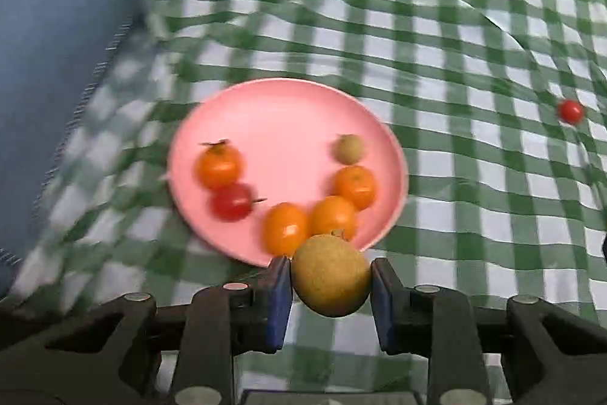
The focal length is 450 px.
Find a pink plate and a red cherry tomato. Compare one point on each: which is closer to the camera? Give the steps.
Pink plate: pixel (285, 118), depth ≈ 42.3 cm
Red cherry tomato: pixel (570, 111), depth ≈ 48.9 cm
Comparison: 42.3 < 48.9
Closer: pink plate
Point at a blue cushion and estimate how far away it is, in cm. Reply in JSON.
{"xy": [13, 57], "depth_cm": 25.9}
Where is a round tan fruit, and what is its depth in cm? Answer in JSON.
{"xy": [331, 275], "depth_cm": 13.3}
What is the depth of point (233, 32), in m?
0.490
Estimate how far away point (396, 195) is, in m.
0.371
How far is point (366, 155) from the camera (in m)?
0.407
